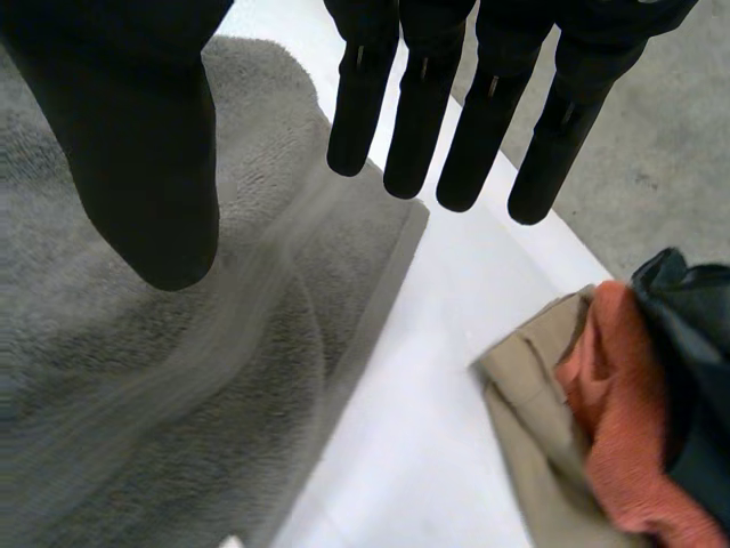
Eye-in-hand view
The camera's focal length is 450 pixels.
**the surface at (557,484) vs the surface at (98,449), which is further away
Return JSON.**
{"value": "surface at (557,484)"}

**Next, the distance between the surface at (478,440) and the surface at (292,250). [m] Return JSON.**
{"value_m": 0.168}

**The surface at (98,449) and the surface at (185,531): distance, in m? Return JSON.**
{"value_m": 0.045}

